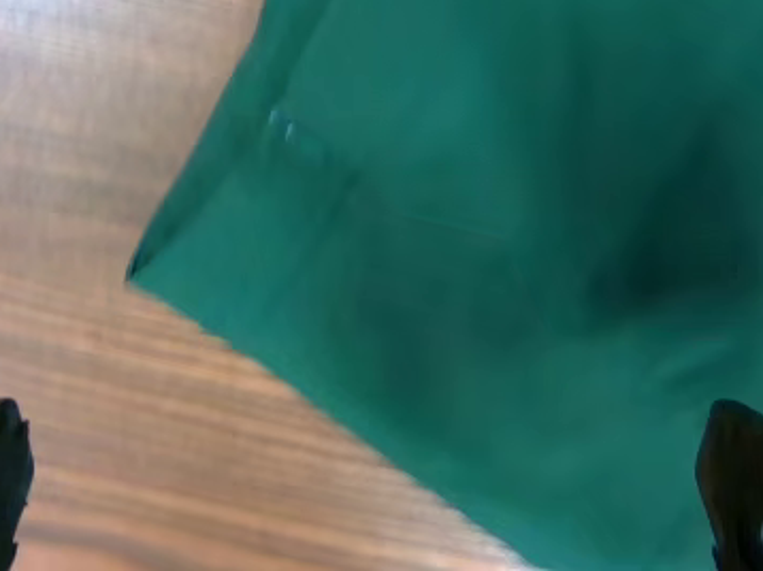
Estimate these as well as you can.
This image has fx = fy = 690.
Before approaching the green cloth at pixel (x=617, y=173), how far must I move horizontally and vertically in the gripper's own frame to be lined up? 0.093 metres right and 0.036 metres down.
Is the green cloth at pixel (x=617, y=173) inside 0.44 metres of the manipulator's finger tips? Yep.
